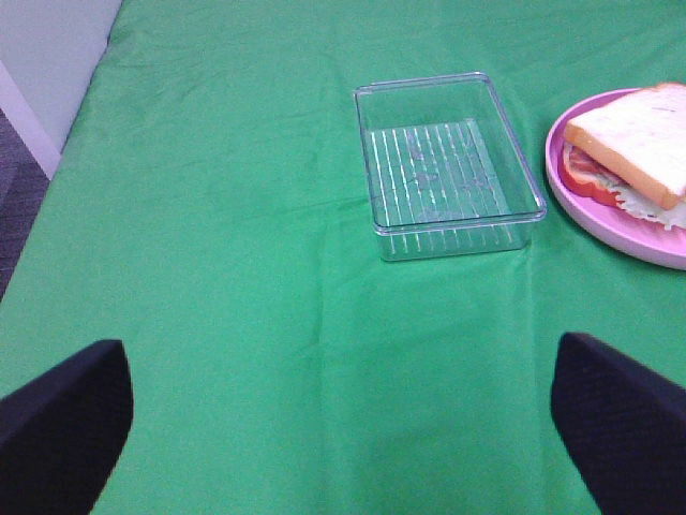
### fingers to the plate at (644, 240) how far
The plate at (644, 240) is located 39 cm from the end effector's fingertips.

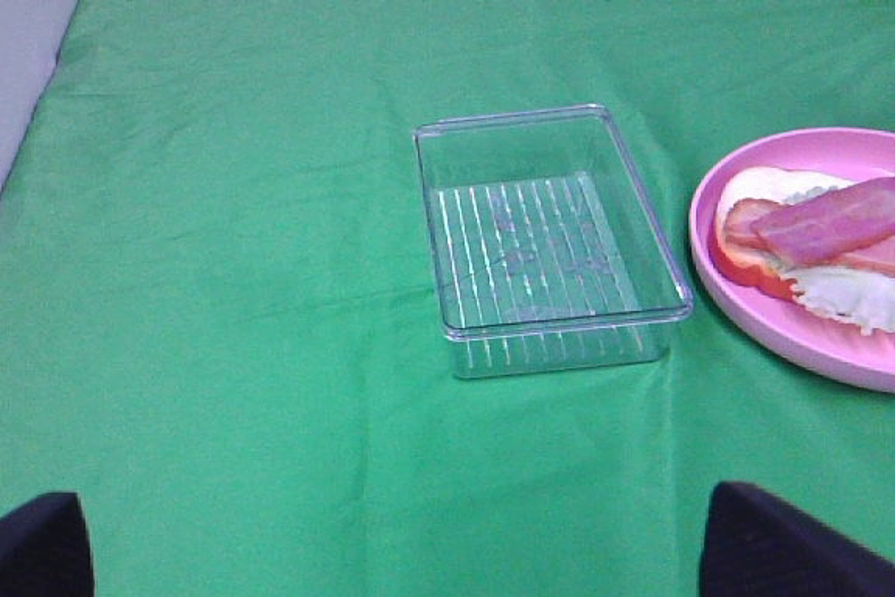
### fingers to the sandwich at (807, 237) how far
The sandwich at (807, 237) is located 42 cm from the end effector's fingertips.

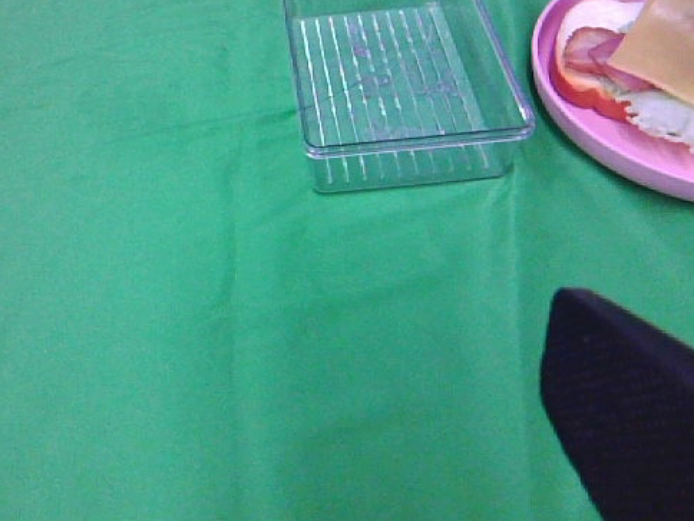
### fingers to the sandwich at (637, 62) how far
The sandwich at (637, 62) is located 40 cm from the end effector's fingertips.

